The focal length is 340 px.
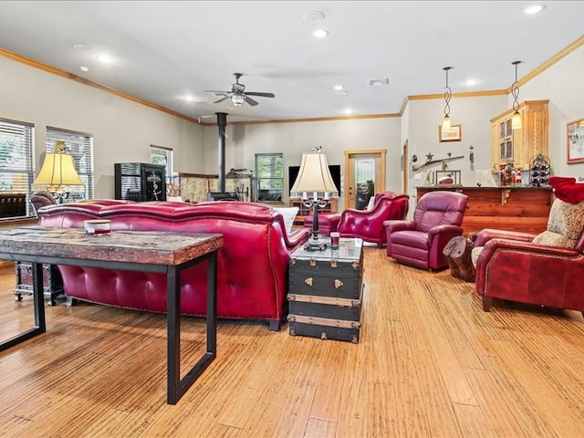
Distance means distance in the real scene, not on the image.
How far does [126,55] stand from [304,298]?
439cm

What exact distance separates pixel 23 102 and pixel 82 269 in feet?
11.7

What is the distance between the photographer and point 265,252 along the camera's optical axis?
7.32ft

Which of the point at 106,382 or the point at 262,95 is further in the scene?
the point at 262,95

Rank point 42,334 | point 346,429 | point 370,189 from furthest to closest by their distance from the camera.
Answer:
point 370,189 > point 42,334 > point 346,429

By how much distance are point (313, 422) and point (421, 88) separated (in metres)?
6.22

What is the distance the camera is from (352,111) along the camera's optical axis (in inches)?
323

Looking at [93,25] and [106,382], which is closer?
[106,382]

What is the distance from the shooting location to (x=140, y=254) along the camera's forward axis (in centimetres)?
157

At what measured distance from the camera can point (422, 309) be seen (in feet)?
9.59

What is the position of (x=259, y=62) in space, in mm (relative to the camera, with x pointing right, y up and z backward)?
(-476, 2299, -5012)

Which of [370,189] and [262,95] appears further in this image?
[370,189]

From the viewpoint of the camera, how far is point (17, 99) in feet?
15.3

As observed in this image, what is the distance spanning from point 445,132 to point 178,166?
607cm

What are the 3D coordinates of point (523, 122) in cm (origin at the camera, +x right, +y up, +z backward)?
(350, 146, -516)

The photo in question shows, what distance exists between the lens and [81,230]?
2201 mm

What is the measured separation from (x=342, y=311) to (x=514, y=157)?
482 cm

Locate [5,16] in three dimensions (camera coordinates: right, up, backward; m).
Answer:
(-3.07, 2.17, -3.66)

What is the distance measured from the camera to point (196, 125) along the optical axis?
30.5 ft

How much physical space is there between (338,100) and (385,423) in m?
6.62

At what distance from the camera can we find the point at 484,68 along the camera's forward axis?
17.2 feet

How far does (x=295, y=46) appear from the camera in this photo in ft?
14.5

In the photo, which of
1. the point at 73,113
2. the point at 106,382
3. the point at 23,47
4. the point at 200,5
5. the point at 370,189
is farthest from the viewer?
the point at 370,189
